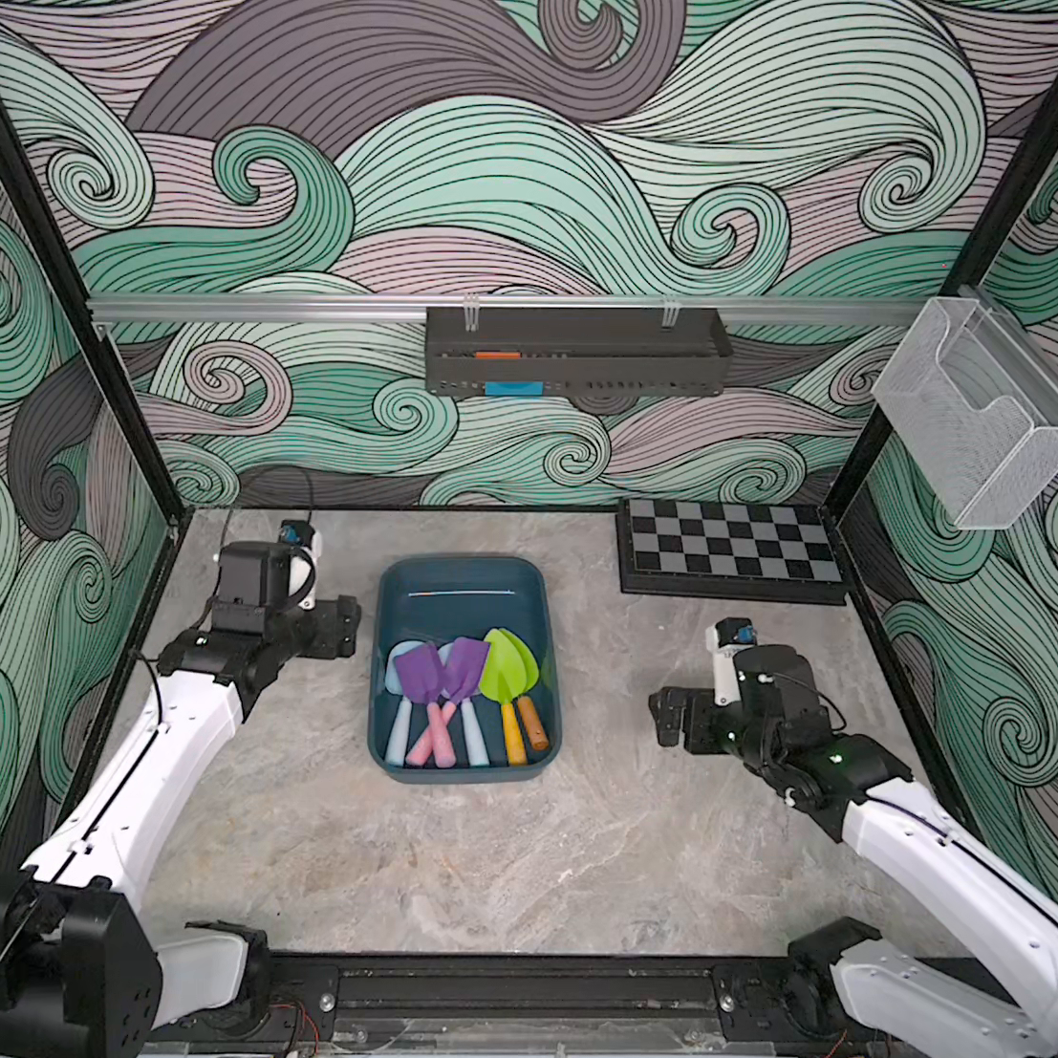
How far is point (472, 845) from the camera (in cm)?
86.1
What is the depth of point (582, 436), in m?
1.175
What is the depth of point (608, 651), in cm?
104.6
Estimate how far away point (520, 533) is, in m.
1.207
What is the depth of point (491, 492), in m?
1.268
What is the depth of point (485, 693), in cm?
97.6
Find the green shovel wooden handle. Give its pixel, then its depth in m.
(526, 654), 1.022 m
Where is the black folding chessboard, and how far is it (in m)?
(764, 550), 1.125 m
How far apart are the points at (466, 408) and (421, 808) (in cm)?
61.7
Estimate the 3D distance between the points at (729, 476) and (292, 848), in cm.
92.8
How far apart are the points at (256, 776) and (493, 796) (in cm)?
31.5
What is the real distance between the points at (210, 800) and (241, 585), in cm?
41.6
